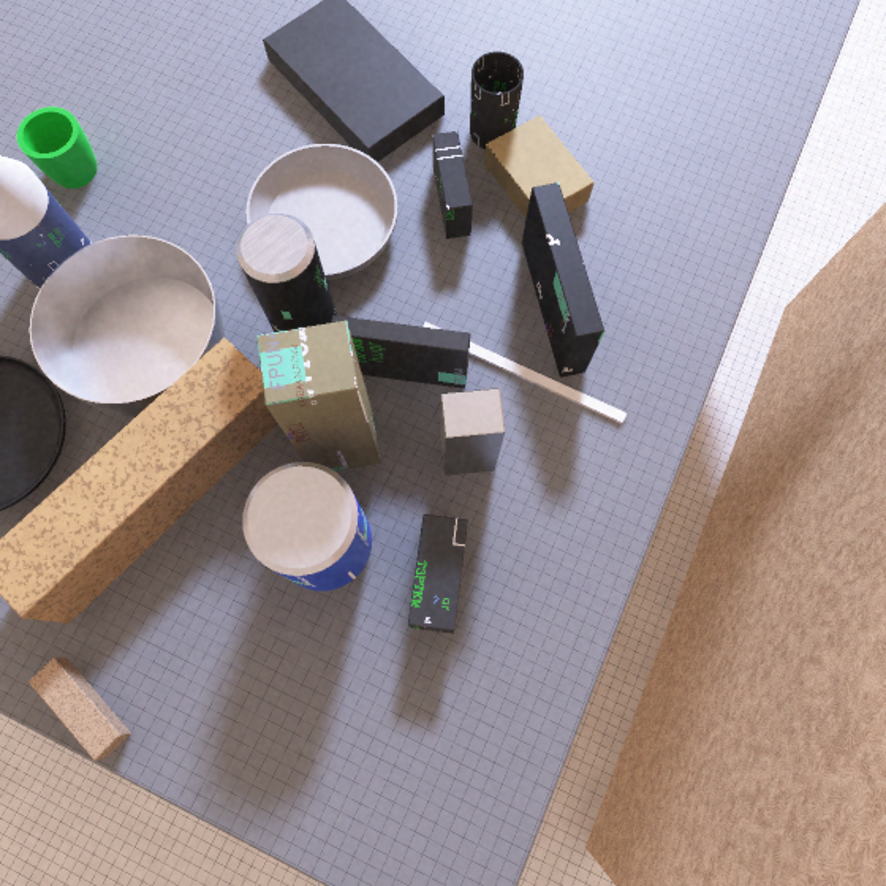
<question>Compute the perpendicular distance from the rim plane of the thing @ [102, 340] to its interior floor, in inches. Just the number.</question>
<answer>2.0</answer>
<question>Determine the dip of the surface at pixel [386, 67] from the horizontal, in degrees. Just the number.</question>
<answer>0</answer>
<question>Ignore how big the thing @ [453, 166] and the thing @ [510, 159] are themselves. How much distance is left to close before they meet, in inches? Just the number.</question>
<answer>1.0</answer>
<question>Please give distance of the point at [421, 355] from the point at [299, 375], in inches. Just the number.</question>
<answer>5.6</answer>
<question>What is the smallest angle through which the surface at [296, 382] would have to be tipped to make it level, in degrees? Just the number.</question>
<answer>0</answer>
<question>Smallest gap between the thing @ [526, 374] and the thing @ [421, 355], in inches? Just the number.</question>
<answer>0.6</answer>
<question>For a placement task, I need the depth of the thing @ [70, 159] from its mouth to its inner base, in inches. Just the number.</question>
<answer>1.8</answer>
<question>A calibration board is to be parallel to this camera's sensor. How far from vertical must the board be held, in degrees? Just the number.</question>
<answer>74</answer>
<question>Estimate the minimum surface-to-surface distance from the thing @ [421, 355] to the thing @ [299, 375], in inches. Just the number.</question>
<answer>1.2</answer>
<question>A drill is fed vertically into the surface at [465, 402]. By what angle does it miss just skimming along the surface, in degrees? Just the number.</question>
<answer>90</answer>
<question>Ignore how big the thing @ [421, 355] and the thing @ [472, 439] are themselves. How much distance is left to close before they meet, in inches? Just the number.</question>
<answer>1.6</answer>
